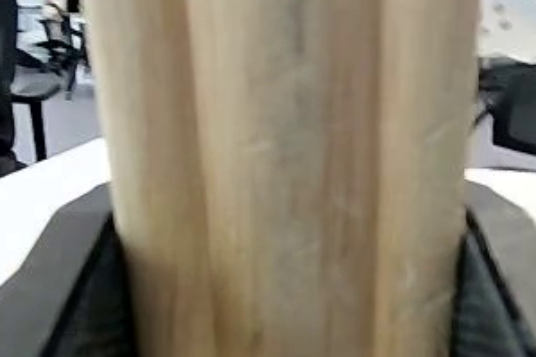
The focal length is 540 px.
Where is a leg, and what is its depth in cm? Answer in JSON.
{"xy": [282, 18], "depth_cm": 6.0}
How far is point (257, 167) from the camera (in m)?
0.064
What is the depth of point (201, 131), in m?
0.064
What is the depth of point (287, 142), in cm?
6.3
